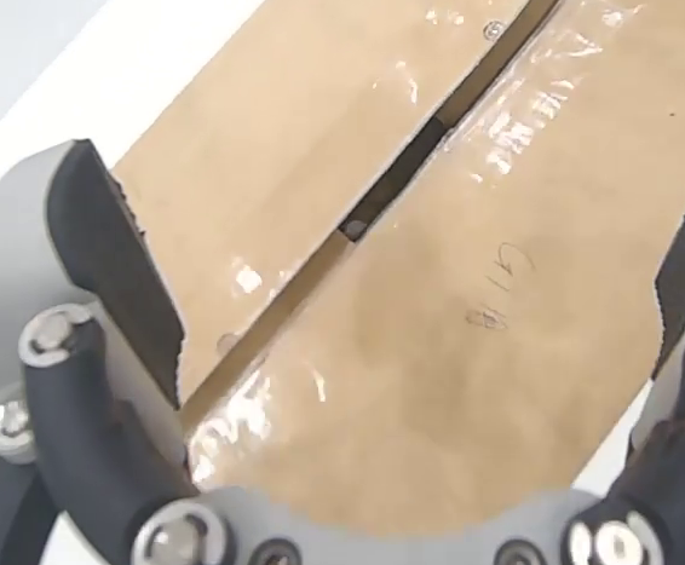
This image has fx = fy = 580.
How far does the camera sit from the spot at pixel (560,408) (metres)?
0.223
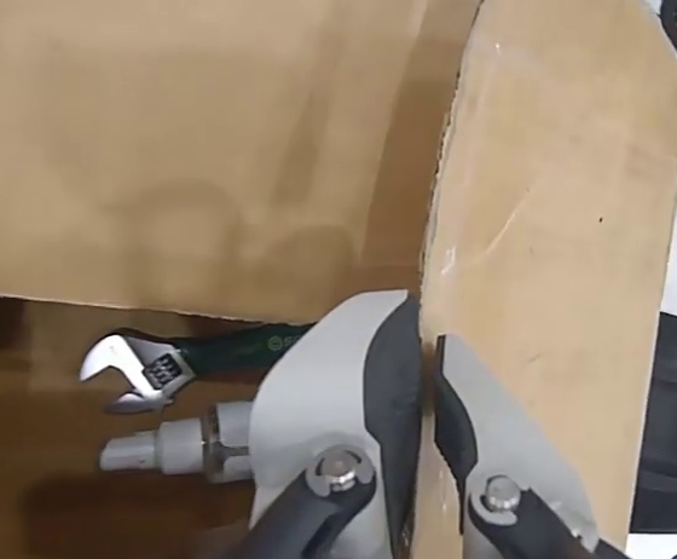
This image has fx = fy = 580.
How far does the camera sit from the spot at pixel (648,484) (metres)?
0.713
